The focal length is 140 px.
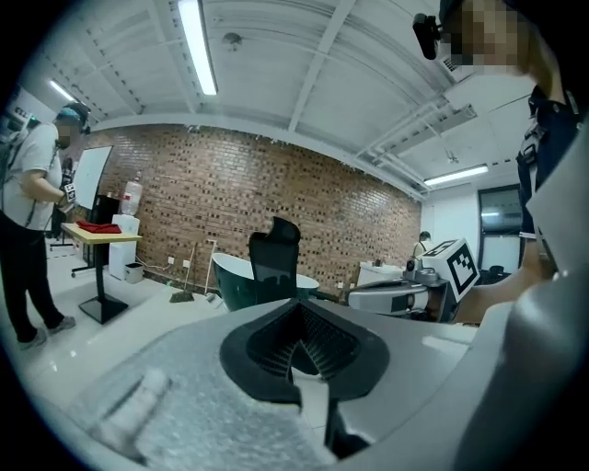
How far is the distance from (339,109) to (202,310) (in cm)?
308.4

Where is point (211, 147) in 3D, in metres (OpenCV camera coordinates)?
(-1.222, -1.219, 1.635)

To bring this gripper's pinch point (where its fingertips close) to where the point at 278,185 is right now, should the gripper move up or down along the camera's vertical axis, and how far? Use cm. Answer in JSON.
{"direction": "up", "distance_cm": 71.4}

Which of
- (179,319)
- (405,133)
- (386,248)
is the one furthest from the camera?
(386,248)

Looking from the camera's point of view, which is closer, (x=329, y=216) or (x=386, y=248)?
(x=329, y=216)

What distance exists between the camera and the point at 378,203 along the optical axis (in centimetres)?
234.5

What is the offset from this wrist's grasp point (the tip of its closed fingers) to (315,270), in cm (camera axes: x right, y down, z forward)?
(27.3, 52.6, 192.0)

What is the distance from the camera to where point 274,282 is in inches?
34.85

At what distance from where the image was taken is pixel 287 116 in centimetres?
181.2

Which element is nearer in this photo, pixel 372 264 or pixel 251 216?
pixel 251 216

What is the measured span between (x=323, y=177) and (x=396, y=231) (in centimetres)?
185.8

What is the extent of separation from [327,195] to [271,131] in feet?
4.353

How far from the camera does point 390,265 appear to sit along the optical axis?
2447mm

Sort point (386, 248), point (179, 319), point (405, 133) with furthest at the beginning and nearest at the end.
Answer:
point (386, 248), point (405, 133), point (179, 319)

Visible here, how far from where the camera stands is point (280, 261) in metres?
0.968

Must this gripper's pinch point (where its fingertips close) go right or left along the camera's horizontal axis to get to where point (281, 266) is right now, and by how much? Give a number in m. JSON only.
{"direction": "left", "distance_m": 0.116}

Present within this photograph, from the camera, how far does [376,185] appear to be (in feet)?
7.681

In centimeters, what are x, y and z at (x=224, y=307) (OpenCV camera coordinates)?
(-88.8, 93.0, 147.7)

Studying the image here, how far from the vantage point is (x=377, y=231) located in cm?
233.6

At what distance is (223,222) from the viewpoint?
1706mm

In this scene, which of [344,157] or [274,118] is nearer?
[274,118]

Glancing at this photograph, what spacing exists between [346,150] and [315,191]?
1.095 metres

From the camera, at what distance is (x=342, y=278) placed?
215.4cm

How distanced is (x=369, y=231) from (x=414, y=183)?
2.031 meters

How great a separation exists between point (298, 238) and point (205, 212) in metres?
1.382

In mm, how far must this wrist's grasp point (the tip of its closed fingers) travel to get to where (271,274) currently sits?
810

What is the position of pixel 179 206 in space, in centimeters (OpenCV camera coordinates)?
(-157.4, -35.0, 154.6)
